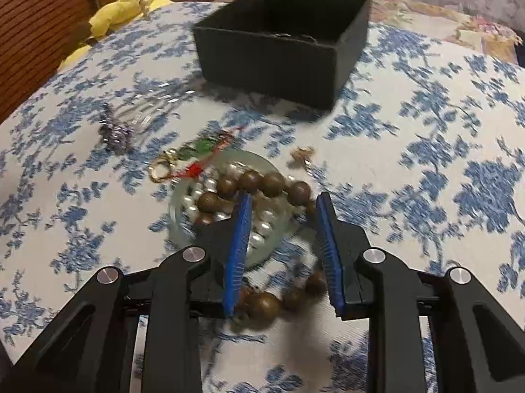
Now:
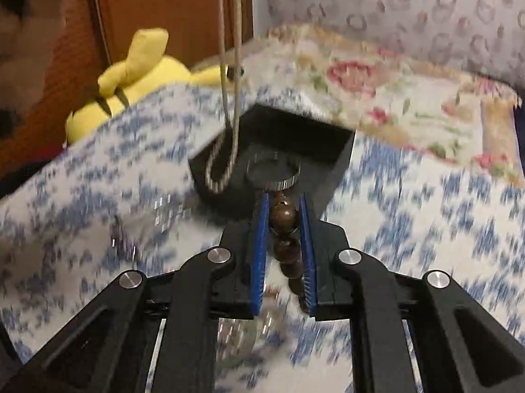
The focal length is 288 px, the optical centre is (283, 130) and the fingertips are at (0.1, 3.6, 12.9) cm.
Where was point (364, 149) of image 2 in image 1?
[379, 32]
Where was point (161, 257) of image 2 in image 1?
[158, 140]
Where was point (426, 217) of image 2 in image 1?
[460, 85]
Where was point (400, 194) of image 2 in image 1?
[427, 68]
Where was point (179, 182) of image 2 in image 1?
[180, 70]
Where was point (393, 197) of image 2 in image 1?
[420, 69]
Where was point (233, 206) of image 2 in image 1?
[243, 80]
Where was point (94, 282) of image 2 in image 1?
[75, 186]
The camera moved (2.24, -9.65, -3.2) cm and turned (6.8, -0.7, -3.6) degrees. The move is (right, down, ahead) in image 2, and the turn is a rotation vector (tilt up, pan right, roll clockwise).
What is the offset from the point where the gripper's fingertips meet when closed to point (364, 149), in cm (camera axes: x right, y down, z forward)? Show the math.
Match in image 1: (379, 32)
Lens distortion: too large to triangulate
Estimated depth: about 36.2 cm
Right of the camera: about 10.4 cm
Down from the camera: about 2.6 cm
Offset = (right, down, depth) - fingertips = (10.4, 2.6, 36.2) - (0.1, 3.6, 12.9) = (10.3, -1.0, 23.3) cm
Between the fingers? no
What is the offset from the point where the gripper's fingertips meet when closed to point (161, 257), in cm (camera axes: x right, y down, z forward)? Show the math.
Match in image 1: (158, 140)
Lens distortion: too large to triangulate
Estimated depth: about 24.1 cm
Right of the camera: about -11.9 cm
Down from the camera: about 12.3 cm
Offset = (right, down, depth) - fingertips = (-11.9, 12.3, 24.1) - (0.1, 3.6, 12.9) = (-12.0, 8.7, 11.2) cm
Between the fingers? no
